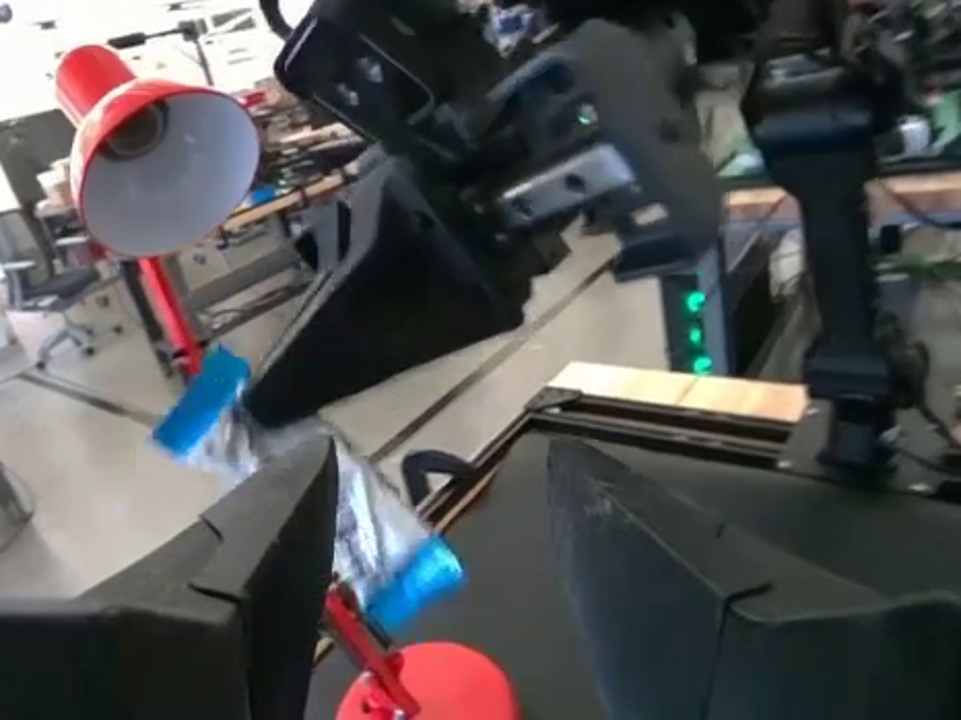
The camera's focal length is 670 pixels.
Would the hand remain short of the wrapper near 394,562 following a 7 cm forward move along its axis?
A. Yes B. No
B. No
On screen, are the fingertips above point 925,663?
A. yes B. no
A. yes
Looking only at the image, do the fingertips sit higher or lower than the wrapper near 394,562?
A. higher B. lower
A. higher
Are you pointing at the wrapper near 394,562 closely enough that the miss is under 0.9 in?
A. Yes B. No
B. No
